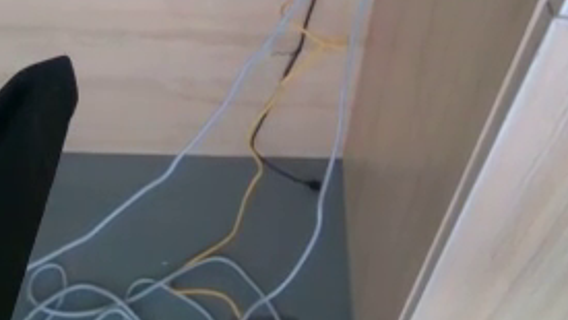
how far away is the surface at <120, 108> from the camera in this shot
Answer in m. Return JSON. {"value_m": 1.22}
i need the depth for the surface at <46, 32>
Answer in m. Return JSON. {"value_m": 1.08}
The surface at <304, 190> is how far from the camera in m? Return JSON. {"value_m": 1.28}
